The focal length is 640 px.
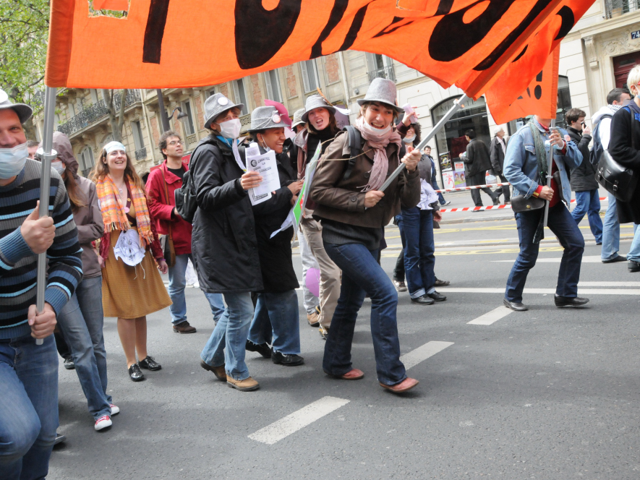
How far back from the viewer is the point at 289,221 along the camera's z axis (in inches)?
180

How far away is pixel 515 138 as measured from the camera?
5768 millimetres

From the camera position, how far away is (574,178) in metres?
8.94

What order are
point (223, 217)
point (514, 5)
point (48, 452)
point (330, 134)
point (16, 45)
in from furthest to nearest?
point (16, 45), point (330, 134), point (223, 217), point (514, 5), point (48, 452)

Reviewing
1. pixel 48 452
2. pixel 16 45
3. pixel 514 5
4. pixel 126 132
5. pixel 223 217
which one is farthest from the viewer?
pixel 126 132

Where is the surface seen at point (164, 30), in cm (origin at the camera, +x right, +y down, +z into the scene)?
(-67, -91, 276)

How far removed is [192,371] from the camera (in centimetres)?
532

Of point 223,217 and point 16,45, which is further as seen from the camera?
point 16,45

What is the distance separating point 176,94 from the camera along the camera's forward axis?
36861 mm

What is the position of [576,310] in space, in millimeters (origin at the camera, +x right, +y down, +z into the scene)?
(2268, 625, 5596)

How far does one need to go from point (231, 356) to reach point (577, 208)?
252 inches

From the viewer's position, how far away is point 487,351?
4.76m

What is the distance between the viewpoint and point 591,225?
29.5 feet

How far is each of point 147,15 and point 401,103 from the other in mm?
23169

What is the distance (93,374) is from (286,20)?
2.56 m

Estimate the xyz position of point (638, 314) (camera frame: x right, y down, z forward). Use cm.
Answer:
(262, 61, 520)

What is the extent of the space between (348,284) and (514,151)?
236 centimetres

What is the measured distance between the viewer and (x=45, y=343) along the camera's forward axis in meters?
2.73

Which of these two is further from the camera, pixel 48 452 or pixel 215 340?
pixel 215 340

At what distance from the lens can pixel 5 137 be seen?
251 cm

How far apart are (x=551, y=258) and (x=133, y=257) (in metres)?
5.42

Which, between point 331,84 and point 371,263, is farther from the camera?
point 331,84

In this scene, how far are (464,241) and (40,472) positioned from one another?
30.6 feet
